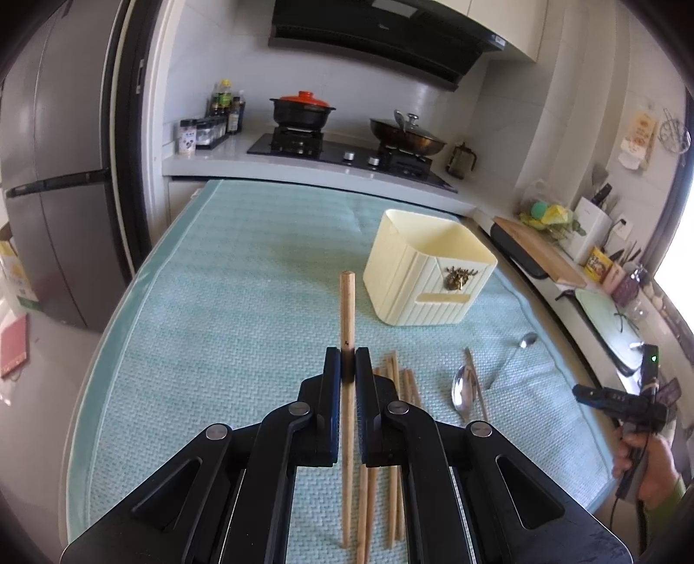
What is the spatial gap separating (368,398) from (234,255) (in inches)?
15.48

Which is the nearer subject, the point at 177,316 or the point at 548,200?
the point at 177,316

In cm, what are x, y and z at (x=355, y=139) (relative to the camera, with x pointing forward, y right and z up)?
(114.5, 5.1, 70.9)

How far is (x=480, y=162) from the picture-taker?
3.490 feet

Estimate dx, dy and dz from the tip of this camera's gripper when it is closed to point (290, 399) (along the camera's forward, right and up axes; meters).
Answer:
(0.127, -0.056, -0.082)

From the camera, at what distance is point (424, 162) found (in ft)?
3.074

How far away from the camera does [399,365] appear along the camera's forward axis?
1.057 feet

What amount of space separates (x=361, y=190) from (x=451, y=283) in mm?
500

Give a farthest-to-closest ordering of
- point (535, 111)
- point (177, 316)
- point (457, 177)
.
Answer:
point (457, 177)
point (535, 111)
point (177, 316)

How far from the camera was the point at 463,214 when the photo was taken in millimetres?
835

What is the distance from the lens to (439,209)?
812 millimetres

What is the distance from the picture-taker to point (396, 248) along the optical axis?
0.336m

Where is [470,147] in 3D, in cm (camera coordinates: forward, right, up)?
(112.1, 64.0, 71.1)

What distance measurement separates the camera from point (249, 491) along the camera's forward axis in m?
0.043

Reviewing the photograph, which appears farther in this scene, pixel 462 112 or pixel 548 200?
pixel 462 112

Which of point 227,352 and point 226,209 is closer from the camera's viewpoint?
point 227,352

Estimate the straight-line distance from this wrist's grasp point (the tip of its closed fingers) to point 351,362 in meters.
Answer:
0.015

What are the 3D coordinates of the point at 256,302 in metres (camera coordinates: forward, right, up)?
(0.354, -0.120, -0.020)

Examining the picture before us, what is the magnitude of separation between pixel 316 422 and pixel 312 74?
129.6 cm

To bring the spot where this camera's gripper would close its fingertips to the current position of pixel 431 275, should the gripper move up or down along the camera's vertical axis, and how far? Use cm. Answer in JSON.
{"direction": "up", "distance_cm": 5.0}

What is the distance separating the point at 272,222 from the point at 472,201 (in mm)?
724

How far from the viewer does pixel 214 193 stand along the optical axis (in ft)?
1.894

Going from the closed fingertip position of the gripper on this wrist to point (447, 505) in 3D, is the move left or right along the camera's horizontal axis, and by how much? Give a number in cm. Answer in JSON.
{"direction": "right", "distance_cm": 2.1}

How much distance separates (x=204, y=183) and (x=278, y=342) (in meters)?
0.594

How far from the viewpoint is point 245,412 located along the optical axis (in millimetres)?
234

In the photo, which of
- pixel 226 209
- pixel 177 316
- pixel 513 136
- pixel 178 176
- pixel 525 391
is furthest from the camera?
pixel 513 136

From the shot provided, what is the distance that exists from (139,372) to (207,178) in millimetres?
611
